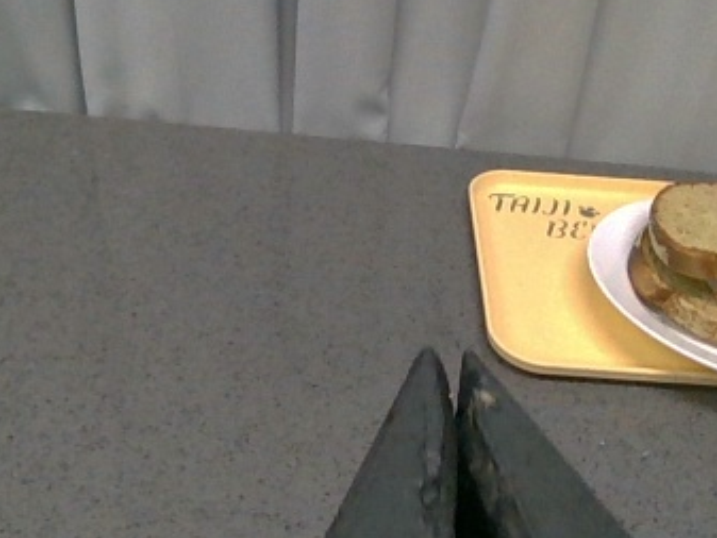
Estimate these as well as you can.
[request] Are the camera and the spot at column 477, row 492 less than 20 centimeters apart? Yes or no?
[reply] yes
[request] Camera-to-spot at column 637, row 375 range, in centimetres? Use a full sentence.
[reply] The spot at column 637, row 375 appears at a camera distance of 50.0 centimeters.
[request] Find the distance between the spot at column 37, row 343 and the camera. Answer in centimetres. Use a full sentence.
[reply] Measured from the camera, the spot at column 37, row 343 is 50.6 centimeters away.
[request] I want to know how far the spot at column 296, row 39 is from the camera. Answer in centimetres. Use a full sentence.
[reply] Relative to the camera, the spot at column 296, row 39 sits at a depth of 68.9 centimeters.
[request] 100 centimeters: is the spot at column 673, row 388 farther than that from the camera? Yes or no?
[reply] no
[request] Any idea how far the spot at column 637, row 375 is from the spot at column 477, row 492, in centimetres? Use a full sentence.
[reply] From the spot at column 637, row 375 to the spot at column 477, row 492 it is 44.8 centimeters.
